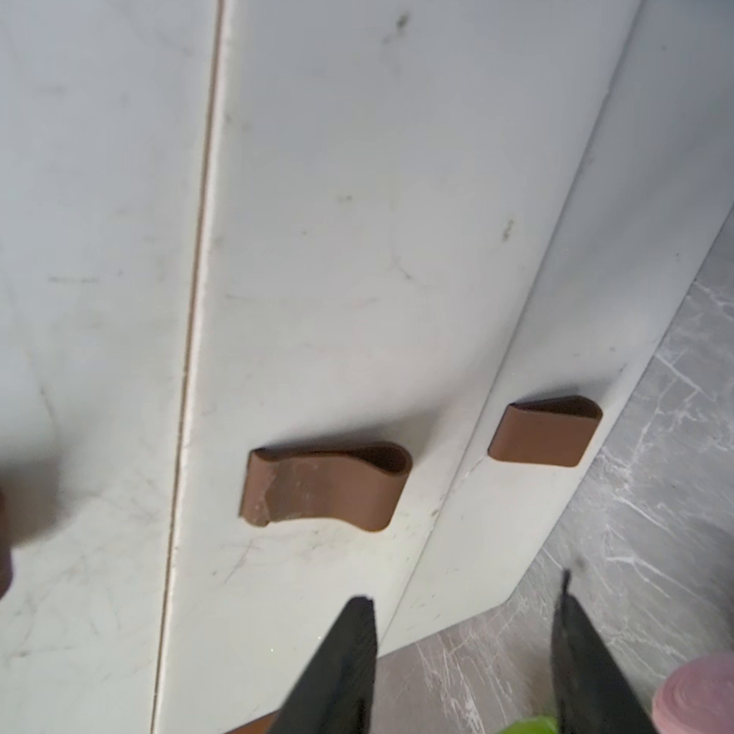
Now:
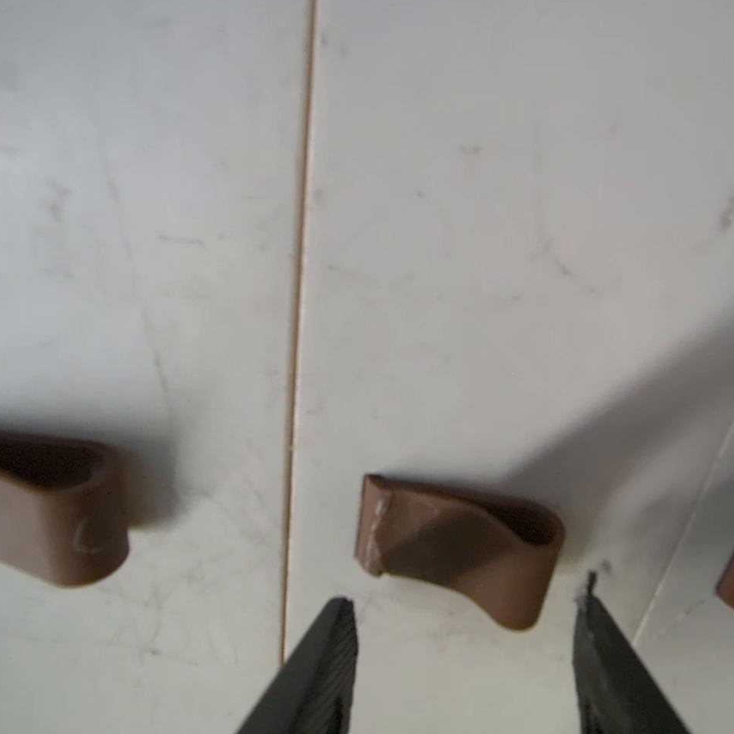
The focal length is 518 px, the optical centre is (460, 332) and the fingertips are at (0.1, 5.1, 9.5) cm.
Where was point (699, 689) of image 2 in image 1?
[478, 521]
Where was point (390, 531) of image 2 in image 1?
[277, 491]
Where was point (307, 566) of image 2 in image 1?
[195, 533]
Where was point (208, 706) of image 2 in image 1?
[85, 679]
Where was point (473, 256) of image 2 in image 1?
[343, 272]
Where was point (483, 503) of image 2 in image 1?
[351, 451]
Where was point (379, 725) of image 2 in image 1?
[250, 636]
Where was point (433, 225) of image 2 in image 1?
[313, 252]
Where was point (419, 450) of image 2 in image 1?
[297, 421]
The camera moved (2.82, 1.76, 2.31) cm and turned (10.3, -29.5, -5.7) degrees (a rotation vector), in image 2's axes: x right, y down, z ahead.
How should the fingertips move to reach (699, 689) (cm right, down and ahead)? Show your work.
In image 1: (478, 521)
Lens distortion: small
Without the rotation = (478, 521) rotated by (-10.3, 29.5, 5.7) degrees = (763, 698)
Shift in x = 763 - 699 = 64 px
Pixels from centre = 763 - 460 = 303 px
Depth = (focal length * move right - pixels from centre * move ahead) / shift = (518 * 2.82 - 303 * 2.31) / 64 = (1460.76 - 699.93) / 64 = 760.83 / 64 = 11.9 cm
Right of the camera ~ 5.5 cm
Down from the camera ~ 7.7 cm
From the fingertips = (right, down, depth) - fingertips = (5.5, 7.7, 11.9) - (0.1, 5.1, 9.5) = (5.4, 2.6, 2.4) cm
Between the fingers? no
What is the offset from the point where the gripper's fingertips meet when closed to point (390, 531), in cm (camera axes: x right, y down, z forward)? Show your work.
In image 1: (277, 491)
Lens distortion: small
Without the rotation = (277, 491) rotated by (-10.3, 29.5, 5.7) degrees = (529, 584)
Shift in x = 529 - 390 = 139 px
Pixels from centre = 529 - 460 = 69 px
Depth = (focal length * move right - pixels from centre * move ahead) / shift = (518 * 2.82 - 69 * 2.31) / 139 = (1460.76 - 159.39) / 139 = 1301.37 / 139 = 9.4 cm
Right of the camera ~ -1.3 cm
Down from the camera ~ 3.4 cm
From the fingertips = (right, down, depth) - fingertips = (-1.3, 3.4, 9.4) - (0.1, 5.1, 9.5) = (-1.4, -1.7, -0.1) cm
Between the fingers? maybe
